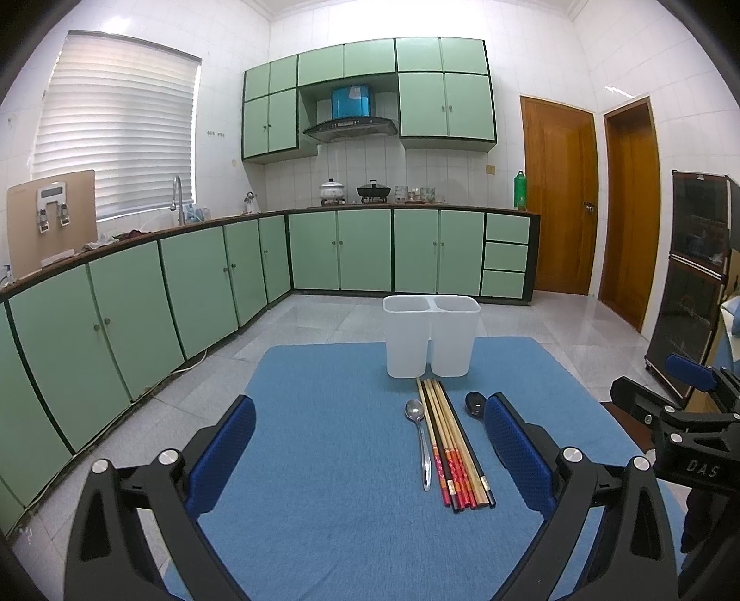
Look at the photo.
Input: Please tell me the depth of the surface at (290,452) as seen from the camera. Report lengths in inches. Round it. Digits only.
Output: 12
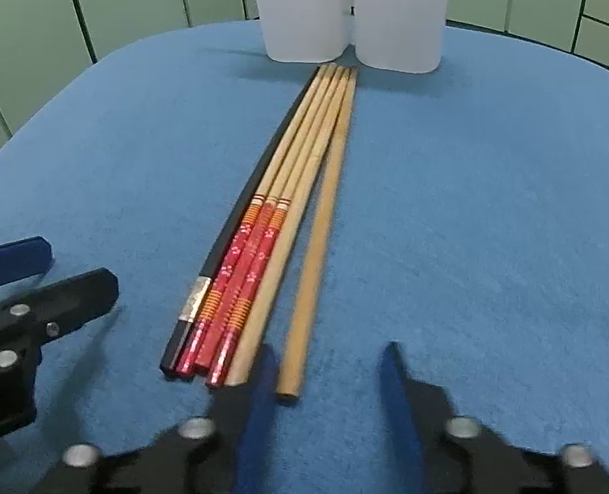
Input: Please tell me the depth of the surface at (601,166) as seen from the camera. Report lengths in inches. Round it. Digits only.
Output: 7
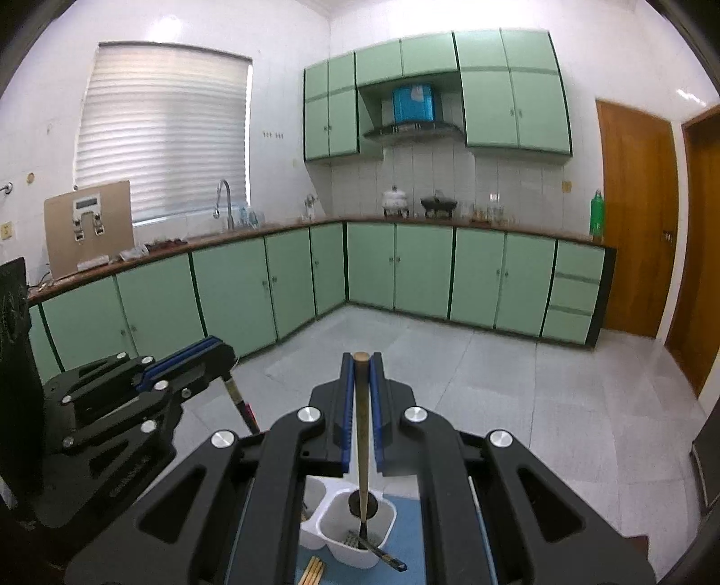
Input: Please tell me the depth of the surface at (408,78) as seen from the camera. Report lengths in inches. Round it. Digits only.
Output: 65
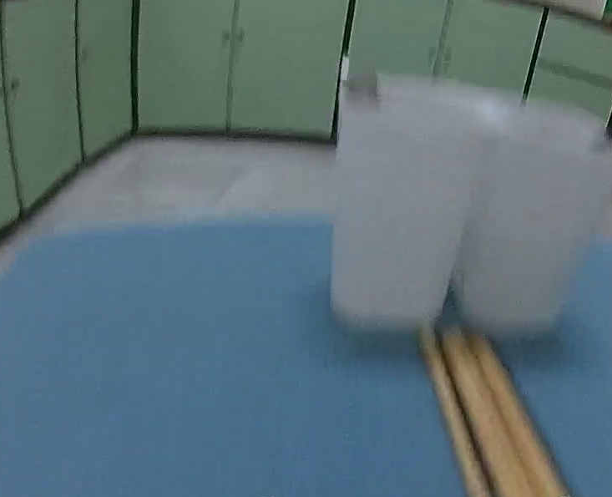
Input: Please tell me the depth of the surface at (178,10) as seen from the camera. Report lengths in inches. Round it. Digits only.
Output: 77
